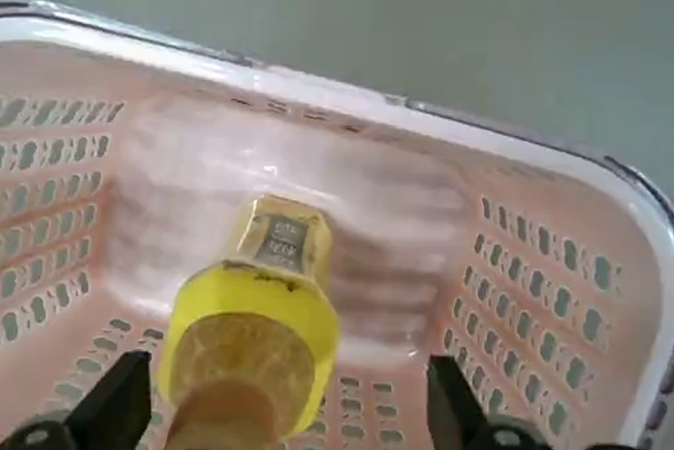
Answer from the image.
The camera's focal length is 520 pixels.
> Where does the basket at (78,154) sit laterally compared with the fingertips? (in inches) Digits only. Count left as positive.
5.0
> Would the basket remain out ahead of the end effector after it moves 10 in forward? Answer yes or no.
no
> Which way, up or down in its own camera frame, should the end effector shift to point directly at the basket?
up
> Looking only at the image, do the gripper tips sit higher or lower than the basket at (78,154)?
lower
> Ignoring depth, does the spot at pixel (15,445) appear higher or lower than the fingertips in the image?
lower
